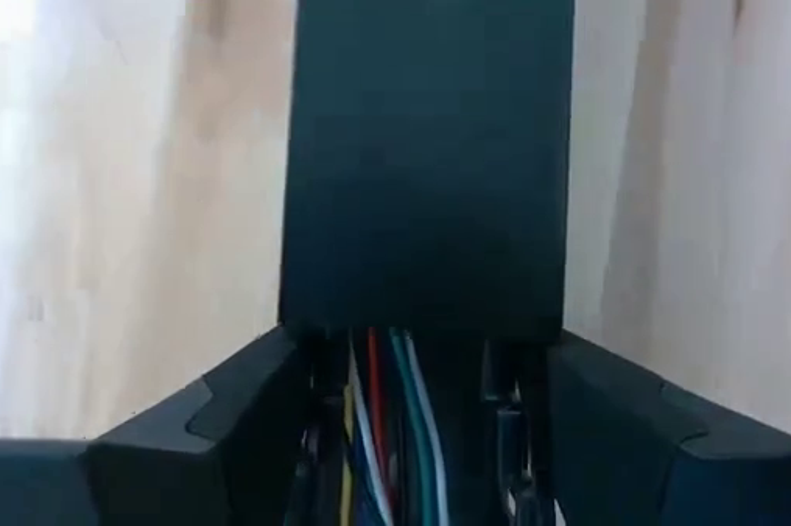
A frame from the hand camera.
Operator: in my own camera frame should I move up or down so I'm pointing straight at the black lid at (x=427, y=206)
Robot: Up
